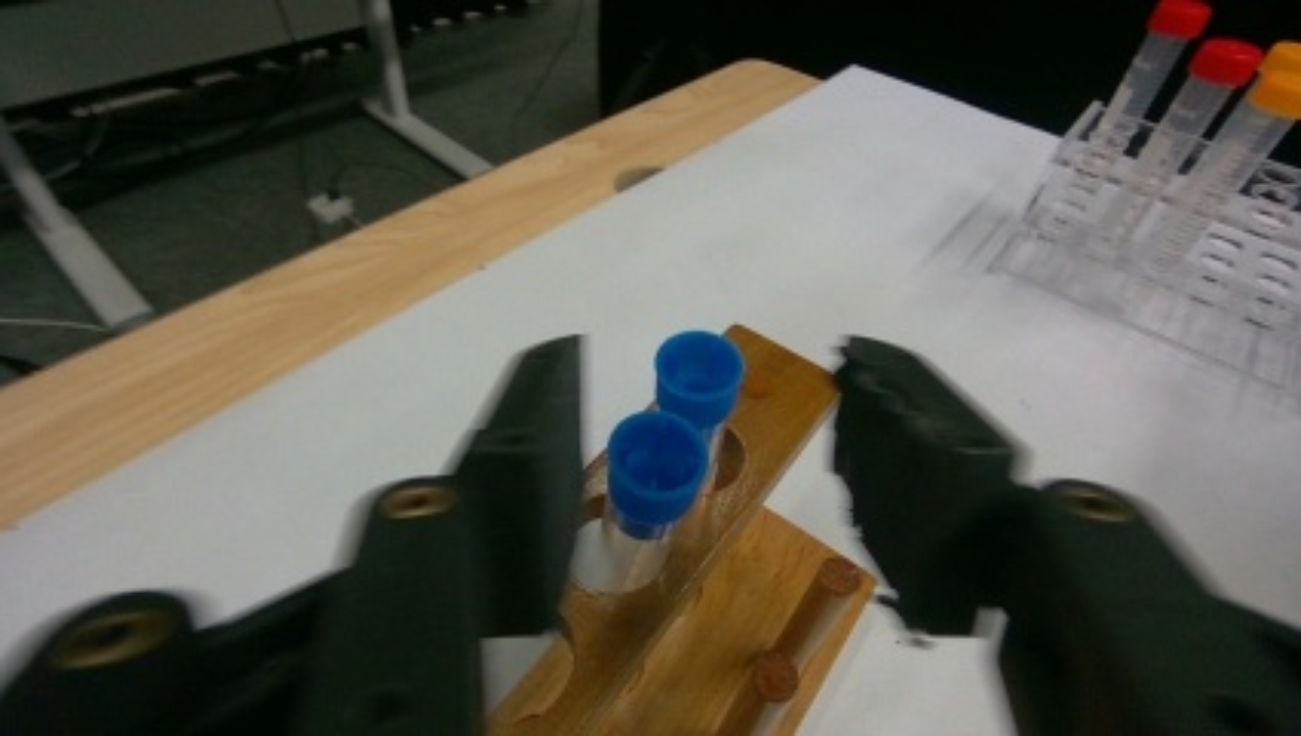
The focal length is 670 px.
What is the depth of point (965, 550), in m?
0.07
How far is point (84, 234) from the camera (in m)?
1.24
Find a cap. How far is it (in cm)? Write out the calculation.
Pixel: (698, 360)
Edge pixels: (655, 356), (736, 393)
Apparent span = √((736 − 655)² + (393 − 356)²) = 89 px
Physical span ≈ 1.7 cm
Distance = focal length × physical span / apparent span = 670 × 1.7 / 89 = 12.8 cm
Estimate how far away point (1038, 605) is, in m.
0.06
